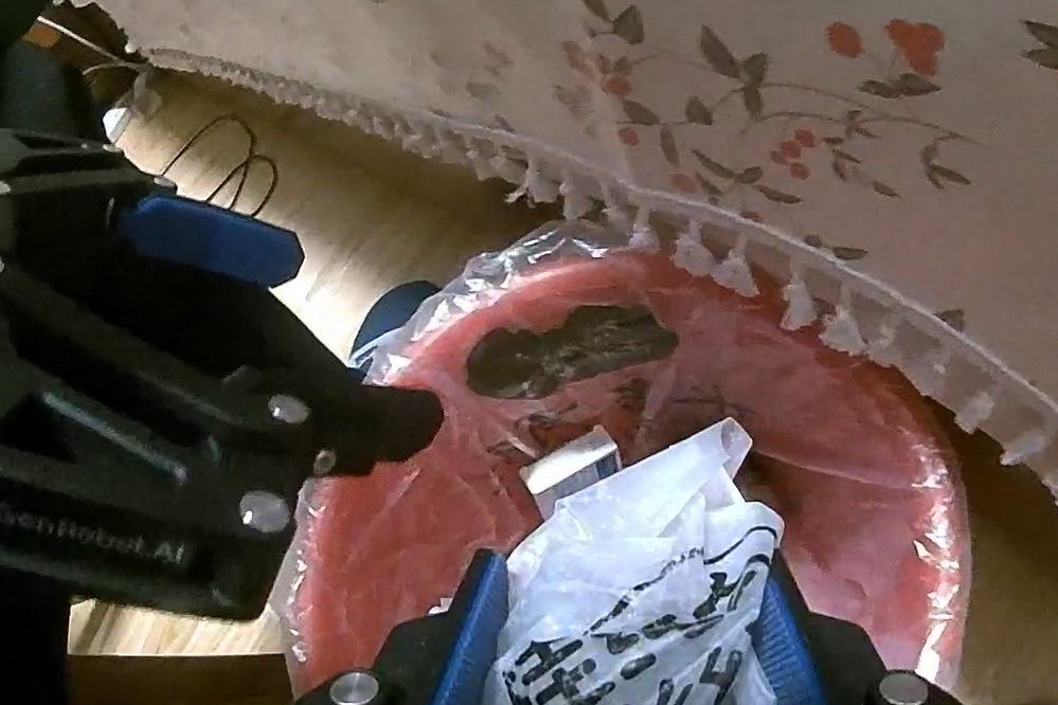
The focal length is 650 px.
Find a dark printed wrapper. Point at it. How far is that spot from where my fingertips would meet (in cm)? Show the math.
Where the fingertips would meet: pixel (623, 586), depth: about 12.9 cm
Dark printed wrapper: pixel (570, 350), depth: about 35.3 cm
Ahead = object depth - fingertip depth = 35.3 - 12.9 = 22.4 cm
Right of the fingertips: about -2.7 cm
Down from the fingertips: about -6.7 cm
Straight-line distance = sqrt(ahead^2 + right^2 + down^2) = sqrt(22.4^2 + (-2.7)^2 + (-6.7)^2) = 23.5 cm
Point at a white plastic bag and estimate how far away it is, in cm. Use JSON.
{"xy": [628, 679], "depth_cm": 9.0}
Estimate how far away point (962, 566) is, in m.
0.237
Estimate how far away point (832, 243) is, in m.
0.208
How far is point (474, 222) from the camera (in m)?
0.675
